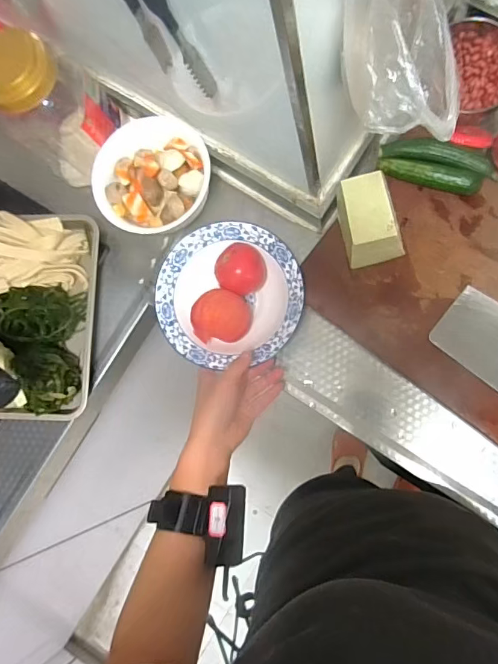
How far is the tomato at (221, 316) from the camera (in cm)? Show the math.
Opposite edges: (190, 315), (252, 315)
Real span ~ 7.5 cm
Apparent span = 252 - 190 = 62 px
Focal length ~ 450 px
Distance = focal length * real span / apparent span = 450 * 7.5 / 62 = 54.4 cm
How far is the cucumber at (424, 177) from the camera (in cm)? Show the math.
Opposite edges: (379, 163), (481, 186)
Real span ~ 12.7 cm
Apparent span = sqrt((481 - 379)**2 + (186 - 163)**2) = 105 px
Distance = focal length * real span / apparent span = 450 * 12.7 / 105 = 54.4 cm
